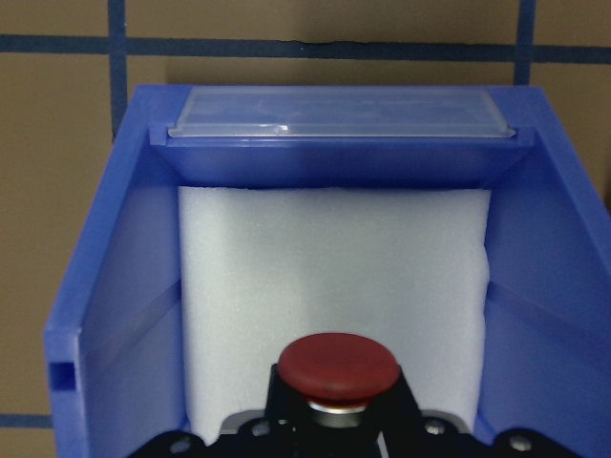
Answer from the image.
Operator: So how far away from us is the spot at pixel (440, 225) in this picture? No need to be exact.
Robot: about 24 cm
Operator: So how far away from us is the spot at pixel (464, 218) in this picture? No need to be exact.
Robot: about 24 cm
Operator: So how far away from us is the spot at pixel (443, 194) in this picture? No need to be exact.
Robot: about 24 cm
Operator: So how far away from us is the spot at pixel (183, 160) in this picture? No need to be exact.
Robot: about 22 cm
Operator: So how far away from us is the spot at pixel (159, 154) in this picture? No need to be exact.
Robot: about 21 cm
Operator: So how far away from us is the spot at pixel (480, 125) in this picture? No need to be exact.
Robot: about 20 cm
